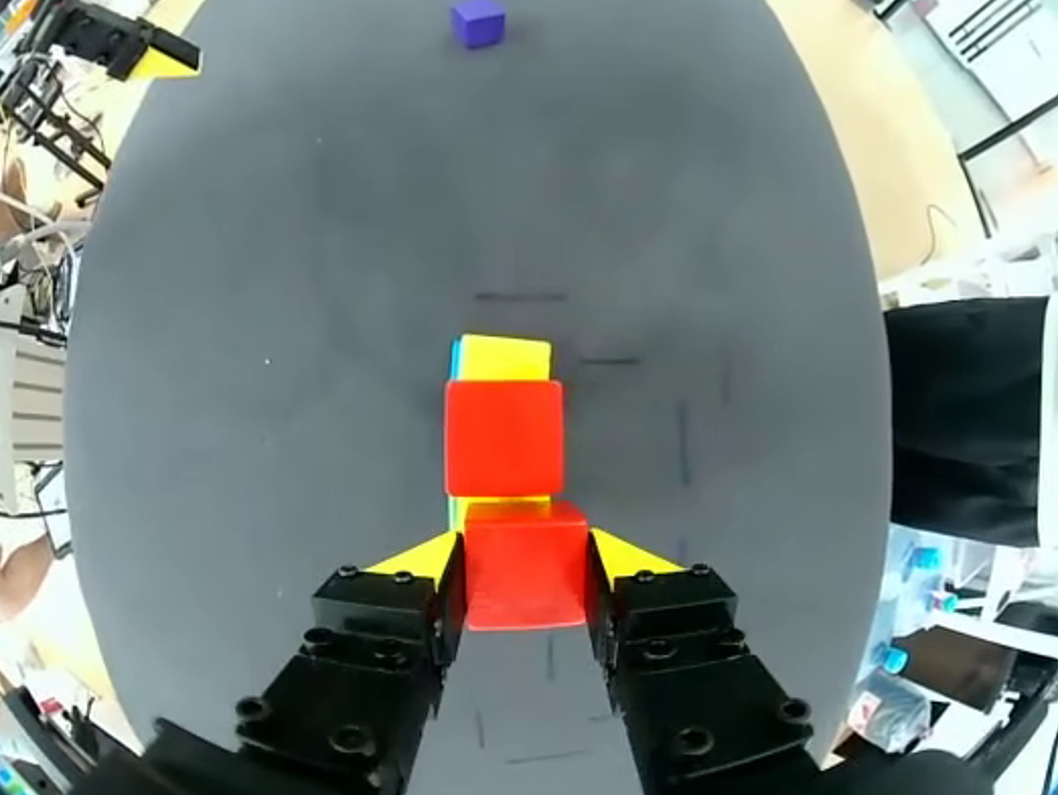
**Determine whether the red cube at x=503, y=426 is wider than 0.06 m.
[a] No [b] Yes**
[a] No

**please estimate depth for the red cube at x=503, y=426
[a] 0.108 m [b] 0.053 m [c] 0.222 m [d] 0.026 m**
[a] 0.108 m

**I'm wondering how far the small purple cube at x=477, y=19 is from the red cube at x=503, y=426.
[a] 0.291 m [b] 0.475 m**
[a] 0.291 m

